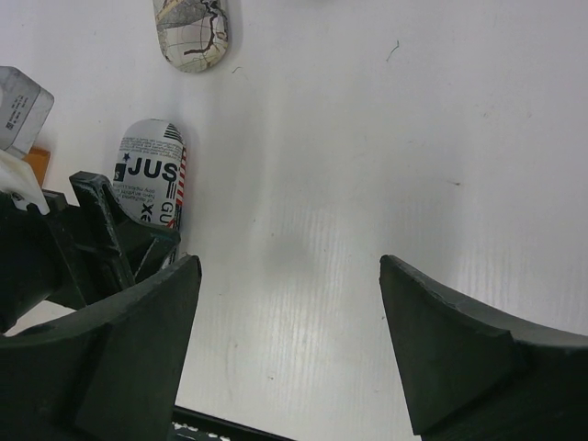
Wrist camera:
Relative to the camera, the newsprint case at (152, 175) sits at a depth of 0.30 metres.
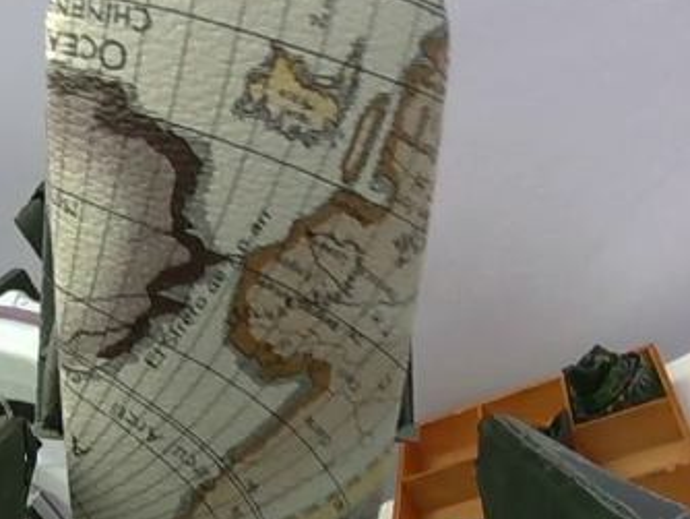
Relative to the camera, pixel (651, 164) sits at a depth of 0.82 metres.
